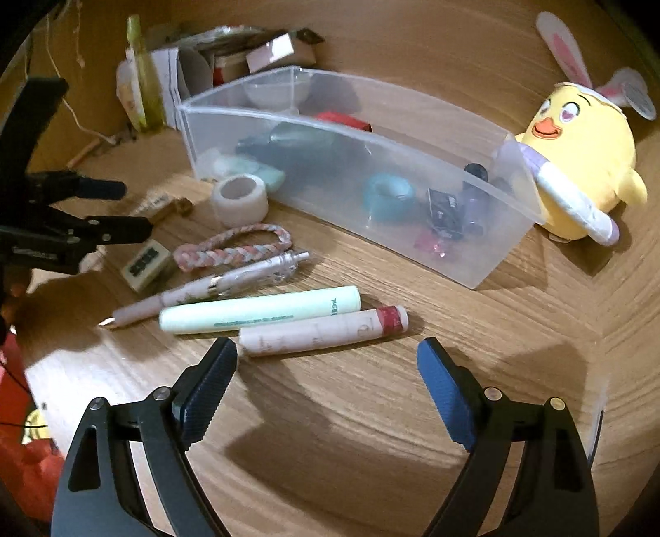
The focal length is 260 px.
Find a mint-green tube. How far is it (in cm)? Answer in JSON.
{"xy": [218, 316], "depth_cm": 12.0}
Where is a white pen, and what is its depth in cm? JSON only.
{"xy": [211, 286], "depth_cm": 13.3}
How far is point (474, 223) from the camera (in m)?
0.116
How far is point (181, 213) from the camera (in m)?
0.179
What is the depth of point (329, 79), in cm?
22.1
